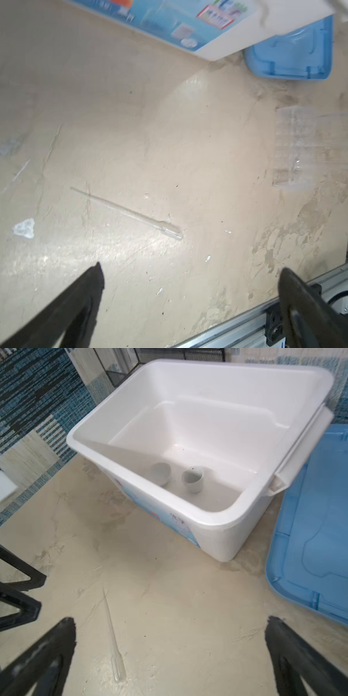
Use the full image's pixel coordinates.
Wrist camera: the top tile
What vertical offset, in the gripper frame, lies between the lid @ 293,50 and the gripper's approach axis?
Up: 10.7 cm
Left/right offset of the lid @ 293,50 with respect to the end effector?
Right: 19.3 cm
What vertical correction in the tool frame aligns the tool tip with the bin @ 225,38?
Up: 10.8 cm
